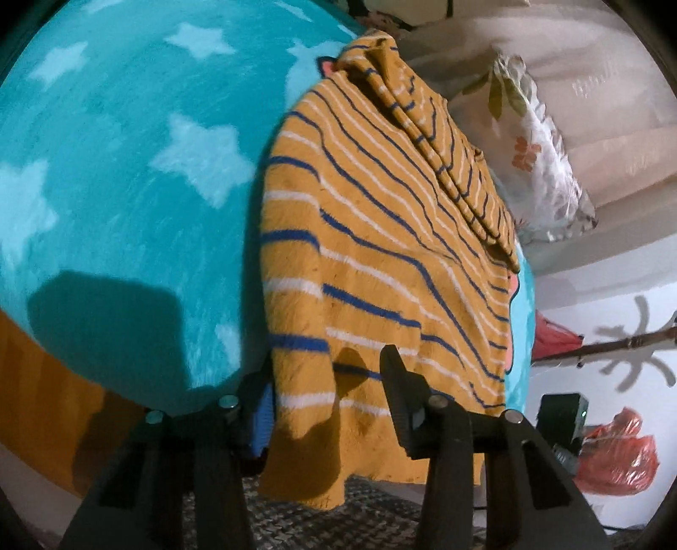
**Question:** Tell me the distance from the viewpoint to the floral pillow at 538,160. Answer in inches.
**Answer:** Approximately 13.5 in

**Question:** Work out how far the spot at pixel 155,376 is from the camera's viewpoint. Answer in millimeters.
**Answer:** Approximately 82 mm

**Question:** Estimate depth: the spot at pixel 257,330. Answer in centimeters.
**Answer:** Approximately 11.5 cm

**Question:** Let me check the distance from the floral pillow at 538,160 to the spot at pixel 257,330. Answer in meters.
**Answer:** Approximately 0.544 m

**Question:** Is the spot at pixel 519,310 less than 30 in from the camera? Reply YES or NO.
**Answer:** YES

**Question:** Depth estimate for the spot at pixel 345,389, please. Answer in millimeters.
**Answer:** Approximately 126 mm

